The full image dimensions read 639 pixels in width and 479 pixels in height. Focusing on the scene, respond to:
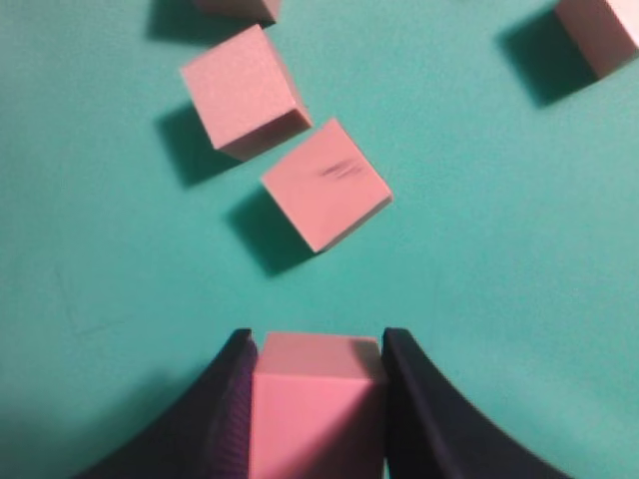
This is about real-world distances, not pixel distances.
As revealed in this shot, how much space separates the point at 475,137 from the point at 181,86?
4.44 inches

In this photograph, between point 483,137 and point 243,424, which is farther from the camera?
point 483,137

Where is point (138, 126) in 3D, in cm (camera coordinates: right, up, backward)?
(-7.2, 3.8, -19.4)

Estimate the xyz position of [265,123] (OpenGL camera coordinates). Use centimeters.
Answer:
(-1.8, 3.1, -15.4)

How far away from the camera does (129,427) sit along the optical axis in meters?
0.19

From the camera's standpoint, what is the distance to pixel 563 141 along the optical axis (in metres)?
0.17

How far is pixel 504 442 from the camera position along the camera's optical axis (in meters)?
0.07

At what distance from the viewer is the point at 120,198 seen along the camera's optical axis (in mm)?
195

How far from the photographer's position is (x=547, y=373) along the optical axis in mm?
166

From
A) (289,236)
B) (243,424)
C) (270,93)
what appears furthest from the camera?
(289,236)

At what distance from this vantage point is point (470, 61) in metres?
0.17

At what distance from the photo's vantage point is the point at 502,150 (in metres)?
0.17

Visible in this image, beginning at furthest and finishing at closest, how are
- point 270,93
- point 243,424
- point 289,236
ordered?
point 289,236 → point 270,93 → point 243,424

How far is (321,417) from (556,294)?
4.01 inches

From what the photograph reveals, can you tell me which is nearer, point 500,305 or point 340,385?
point 340,385

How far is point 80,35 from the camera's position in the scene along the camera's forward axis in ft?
0.66

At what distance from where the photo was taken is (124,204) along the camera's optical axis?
0.19 m

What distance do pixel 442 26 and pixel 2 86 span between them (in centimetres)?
18.1

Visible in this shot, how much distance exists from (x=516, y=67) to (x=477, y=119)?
0.071 feet

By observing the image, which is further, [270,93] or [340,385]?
[270,93]

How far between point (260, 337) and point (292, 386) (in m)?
0.08

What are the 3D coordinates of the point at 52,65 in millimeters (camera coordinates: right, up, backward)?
(-111, 64, -203)

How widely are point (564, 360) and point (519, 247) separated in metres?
0.04
